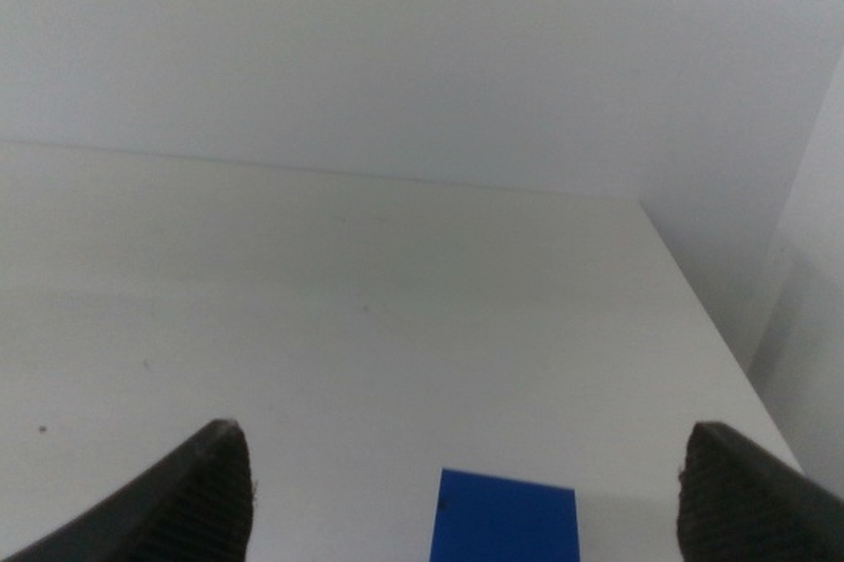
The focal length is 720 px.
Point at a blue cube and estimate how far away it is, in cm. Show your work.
Location: (507, 516)
Endpoints: (436, 515), (575, 515)
Apparent size = 575 − 436 = 139 px
True size ≈ 5.0 cm
Depth = focal length × true size / apparent size = 720 × 5.0 / 139 = 25.9 cm
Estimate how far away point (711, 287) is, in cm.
71.3
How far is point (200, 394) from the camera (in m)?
0.364
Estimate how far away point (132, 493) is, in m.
0.088
